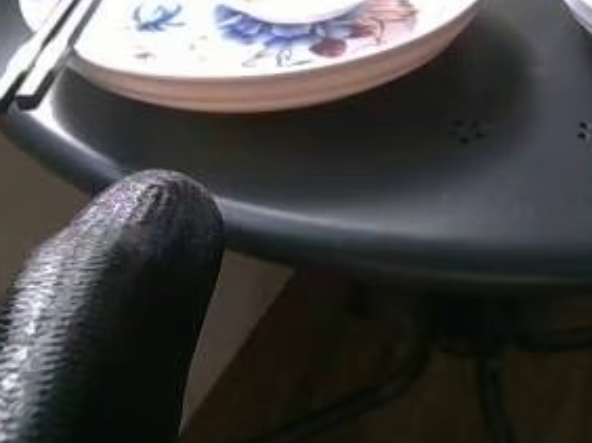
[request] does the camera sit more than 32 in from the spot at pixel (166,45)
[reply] nope
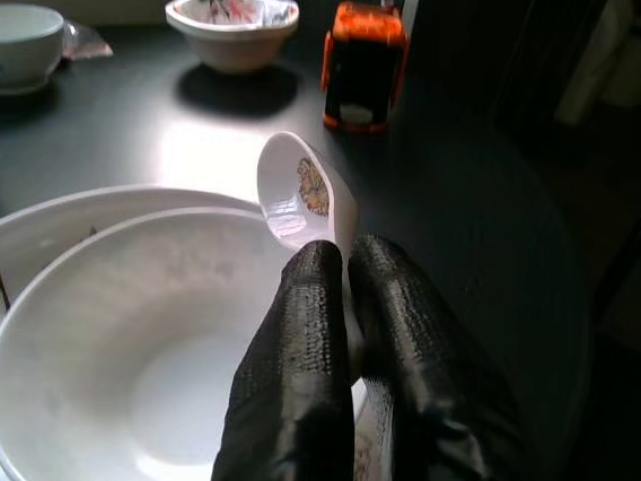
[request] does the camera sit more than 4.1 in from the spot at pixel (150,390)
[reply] yep
